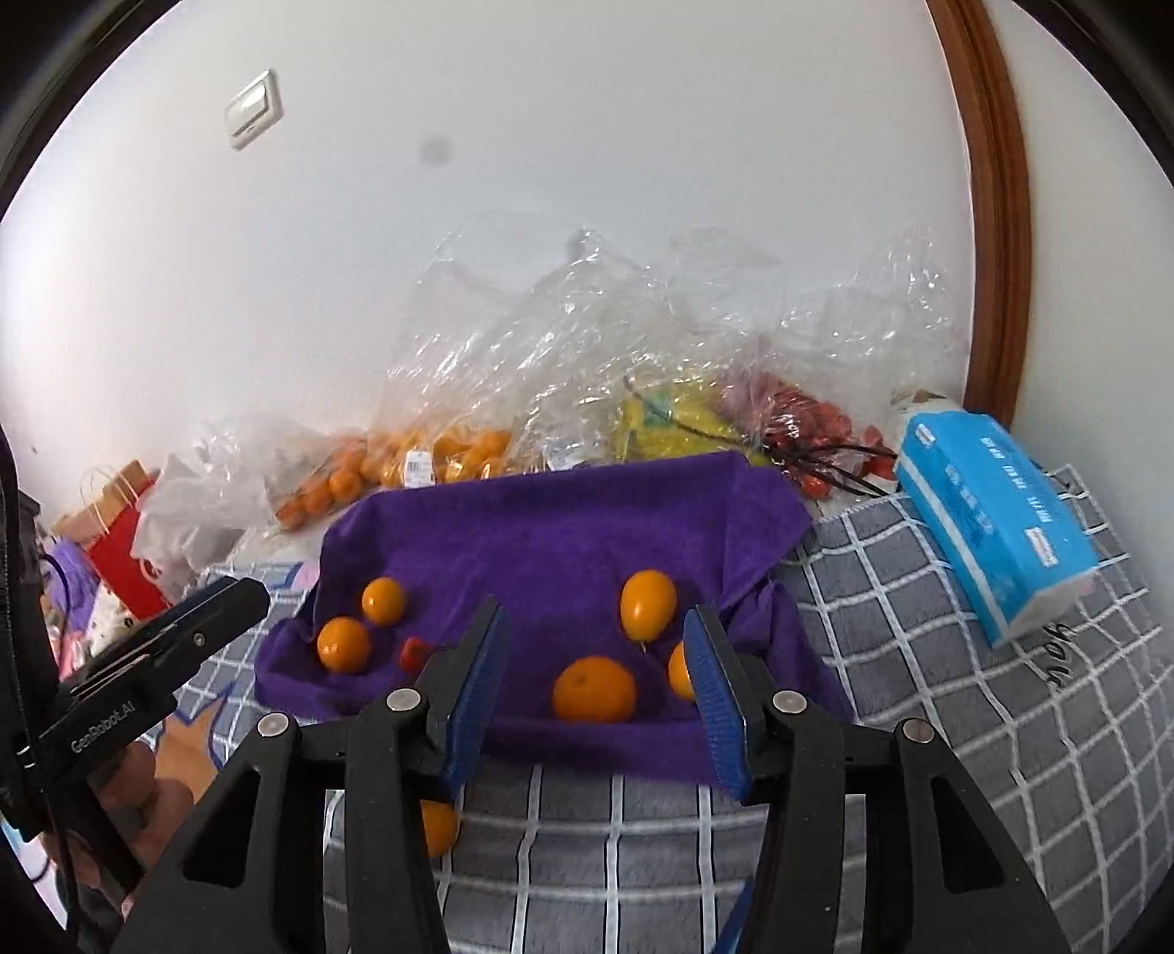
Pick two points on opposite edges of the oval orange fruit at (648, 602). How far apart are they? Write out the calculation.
Physical size ≈ 4.2 cm
Endpoints: (638, 643), (656, 571)
Size in the image = √((656 − 638)² + (643 − 571)²) = 74 px
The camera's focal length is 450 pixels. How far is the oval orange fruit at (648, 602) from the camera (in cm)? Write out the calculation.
Distance from the camera = focal length × physical size ÷ size in the image = 450 × 4.2 ÷ 74 = 25.5 cm
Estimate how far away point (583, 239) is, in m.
0.38
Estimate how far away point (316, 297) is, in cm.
42.0
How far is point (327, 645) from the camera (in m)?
0.26
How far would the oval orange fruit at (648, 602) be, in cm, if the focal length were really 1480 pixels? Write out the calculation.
Distance from the camera = focal length × physical size ÷ size in the image = 1480 × 4.2 ÷ 74 = 84.0 cm
